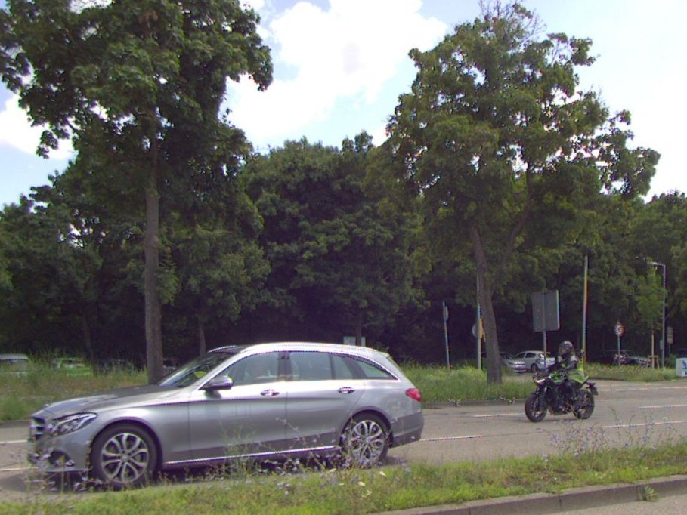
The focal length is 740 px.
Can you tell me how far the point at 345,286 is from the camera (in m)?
42.2

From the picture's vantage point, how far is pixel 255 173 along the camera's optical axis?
148 ft

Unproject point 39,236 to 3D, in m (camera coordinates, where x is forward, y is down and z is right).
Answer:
(38.28, -0.99, -15.64)

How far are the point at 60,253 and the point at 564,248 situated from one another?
34.5 metres

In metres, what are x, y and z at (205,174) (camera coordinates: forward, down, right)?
(21.28, -2.24, -3.92)

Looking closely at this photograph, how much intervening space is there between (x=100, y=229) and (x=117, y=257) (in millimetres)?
5529

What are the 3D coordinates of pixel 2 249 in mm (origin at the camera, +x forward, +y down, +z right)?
(39258, -363, -18034)

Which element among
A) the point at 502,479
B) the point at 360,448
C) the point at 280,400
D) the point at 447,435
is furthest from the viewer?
the point at 447,435

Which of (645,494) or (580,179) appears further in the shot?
(580,179)

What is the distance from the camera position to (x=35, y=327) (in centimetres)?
4695

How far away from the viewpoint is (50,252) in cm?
3775

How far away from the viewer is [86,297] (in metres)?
39.9

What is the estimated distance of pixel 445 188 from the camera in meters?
23.4

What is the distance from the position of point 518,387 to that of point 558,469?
16164 millimetres

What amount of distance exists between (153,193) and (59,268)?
20692mm

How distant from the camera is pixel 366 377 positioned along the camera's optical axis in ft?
29.1

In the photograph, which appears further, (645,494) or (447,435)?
(447,435)

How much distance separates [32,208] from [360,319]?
69.2ft

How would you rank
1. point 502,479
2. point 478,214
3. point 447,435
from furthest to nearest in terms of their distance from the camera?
point 478,214 > point 447,435 > point 502,479

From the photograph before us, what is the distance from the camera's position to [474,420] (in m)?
9.53

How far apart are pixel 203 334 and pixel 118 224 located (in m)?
8.98

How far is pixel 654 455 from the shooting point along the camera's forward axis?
309 inches
